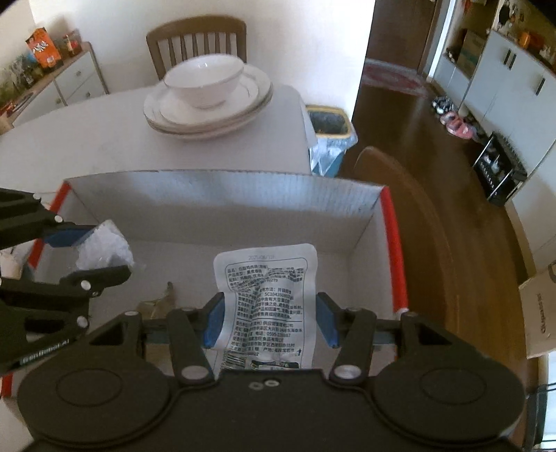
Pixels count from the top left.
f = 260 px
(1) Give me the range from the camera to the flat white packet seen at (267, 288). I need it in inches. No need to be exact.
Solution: 6 in
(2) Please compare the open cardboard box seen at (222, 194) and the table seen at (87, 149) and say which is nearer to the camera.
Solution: the open cardboard box
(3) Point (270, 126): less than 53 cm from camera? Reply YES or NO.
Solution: YES
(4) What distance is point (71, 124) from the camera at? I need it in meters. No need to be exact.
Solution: 0.40 m
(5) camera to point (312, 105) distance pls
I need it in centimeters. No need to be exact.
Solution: 110 cm
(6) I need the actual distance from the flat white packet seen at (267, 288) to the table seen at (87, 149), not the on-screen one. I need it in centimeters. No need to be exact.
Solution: 43 cm
